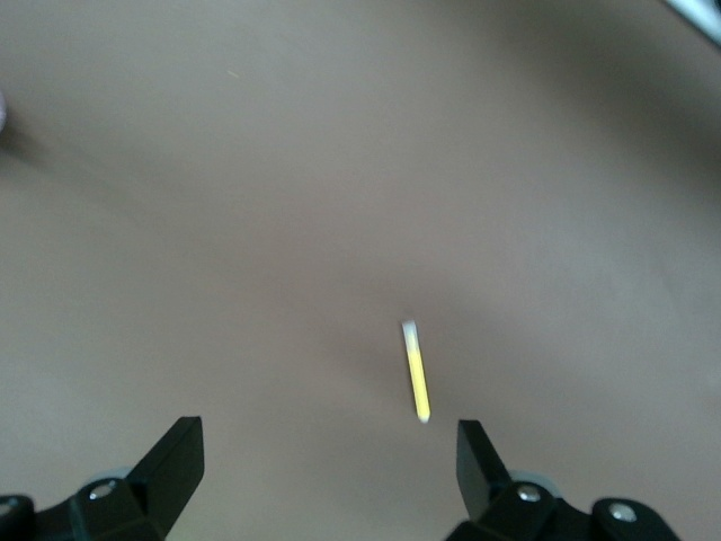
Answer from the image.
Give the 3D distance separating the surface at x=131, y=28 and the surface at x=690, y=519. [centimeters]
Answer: 93.3 cm.
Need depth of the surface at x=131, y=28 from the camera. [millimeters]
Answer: 450 mm.
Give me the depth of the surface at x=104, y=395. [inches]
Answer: 22.1 in.
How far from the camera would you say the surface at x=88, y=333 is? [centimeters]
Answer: 54.0 cm.
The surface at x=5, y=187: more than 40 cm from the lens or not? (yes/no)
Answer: Yes.
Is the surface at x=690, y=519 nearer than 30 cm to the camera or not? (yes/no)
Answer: No.
